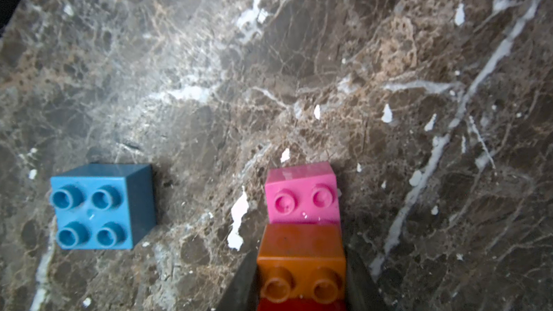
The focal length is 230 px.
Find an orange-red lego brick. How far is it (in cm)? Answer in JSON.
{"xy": [301, 262], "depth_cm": 8.0}
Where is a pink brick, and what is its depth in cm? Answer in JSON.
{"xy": [301, 188], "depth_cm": 10.1}
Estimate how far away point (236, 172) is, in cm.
12.1
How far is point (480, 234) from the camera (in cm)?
13.0
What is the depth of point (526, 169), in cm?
12.4
